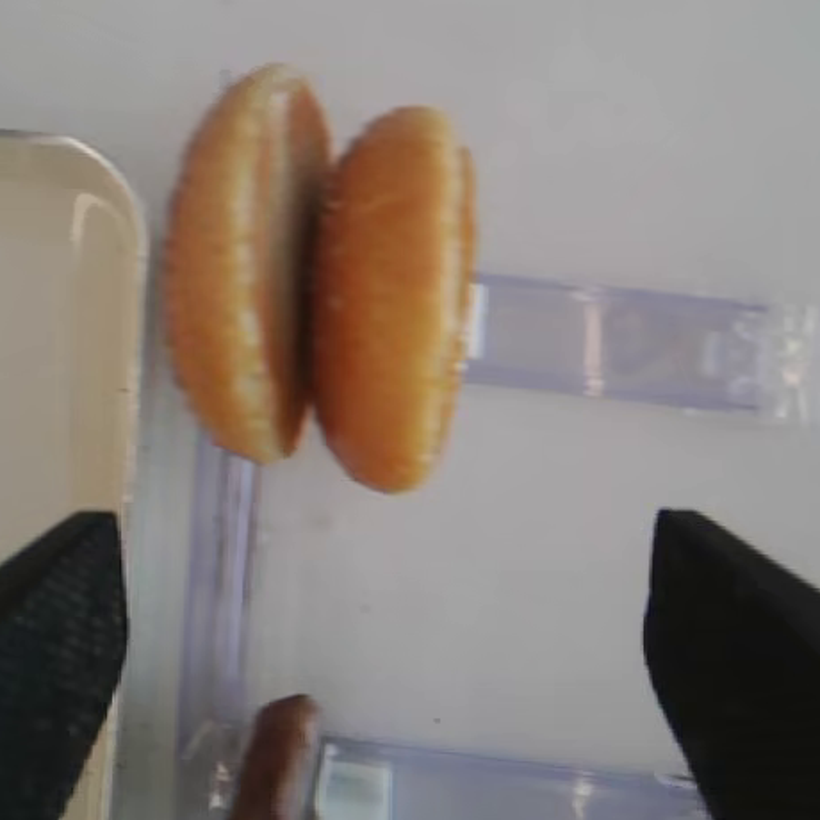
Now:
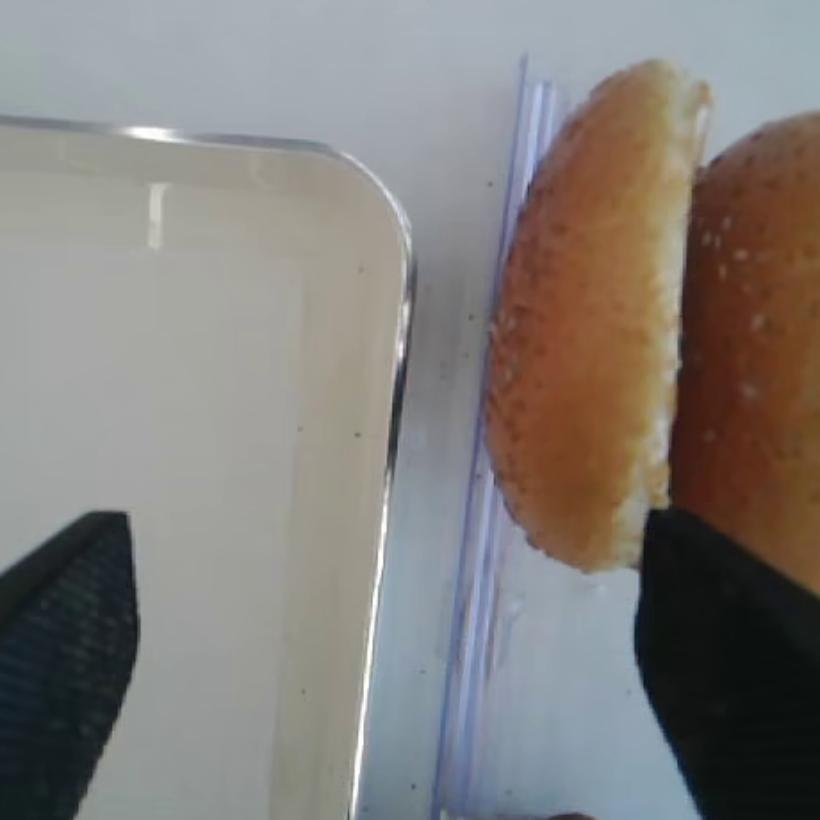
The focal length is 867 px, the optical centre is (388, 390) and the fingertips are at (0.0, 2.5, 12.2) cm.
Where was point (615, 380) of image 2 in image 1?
[211, 284]
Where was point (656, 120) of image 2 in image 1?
[243, 99]
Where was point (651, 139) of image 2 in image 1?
[236, 112]
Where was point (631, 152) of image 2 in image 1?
[225, 122]
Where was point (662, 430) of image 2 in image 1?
[249, 321]
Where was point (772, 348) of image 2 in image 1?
[346, 269]
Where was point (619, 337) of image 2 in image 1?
[209, 250]
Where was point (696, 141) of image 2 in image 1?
[268, 113]
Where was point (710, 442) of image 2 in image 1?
[320, 347]
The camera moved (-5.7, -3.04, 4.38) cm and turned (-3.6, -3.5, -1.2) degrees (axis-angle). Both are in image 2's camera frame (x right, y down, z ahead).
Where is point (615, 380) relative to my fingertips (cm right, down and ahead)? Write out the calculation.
In image 1: (211, 284)
Lens distortion: small
With the camera's turn undone = (211, 284) rotated by (3.6, 3.5, 1.2) degrees = (267, 226)
Parallax in x = 267 - 615 = -348 px
Pixels from centre = 267 - 388 = -121 px
Depth = (focal length * move right - pixels from centre * move ahead) / parallax = (867 * (-5.7) - (-121) * 4.38) / (-348) = (-4941.9 - (-529.98)) / (-348) = -4411.92 / (-348) = 12.7 cm
Right of the camera = (x - centre x) * depth / focal length = (615 - 388) * 12.7 / 867 = 3.3 cm
Down from the camera = (y - centre y) * depth / focal length = (380 - 390) * 12.7 / 867 = -0.1 cm
From the fingertips = (right, down, depth) - fingertips = (3.3, -0.1, 12.7) - (0.0, 2.5, 12.2) = (3.3, -2.6, 0.5) cm
Between the fingers? no
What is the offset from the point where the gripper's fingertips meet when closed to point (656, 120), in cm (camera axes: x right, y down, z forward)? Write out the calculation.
In image 1: (243, 99)
Lens distortion: small
With the camera's turn undone = (243, 99) rotated by (3.6, 3.5, 1.2) degrees = (301, 37)
Parallax in x = 301 - 656 = -355 px
Pixels from centre = 301 - 388 = -87 px
Depth = (focal length * move right - pixels from centre * move ahead) / parallax = (867 * (-5.7) - (-87) * 4.38) / (-355) = (-4941.9 - (-381.06)) / (-355) = -4560.84 / (-355) = 12.8 cm
Right of the camera = (x - centre x) * depth / focal length = (656 - 388) * 12.8 / 867 = 4.0 cm
Down from the camera = (y - centre y) * depth / focal length = (120 - 390) * 12.8 / 867 = -4.0 cm
From the fingertips = (right, down, depth) - fingertips = (4.0, -4.0, 12.8) - (0.0, 2.5, 12.2) = (4.0, -6.5, 0.6) cm
Between the fingers? no
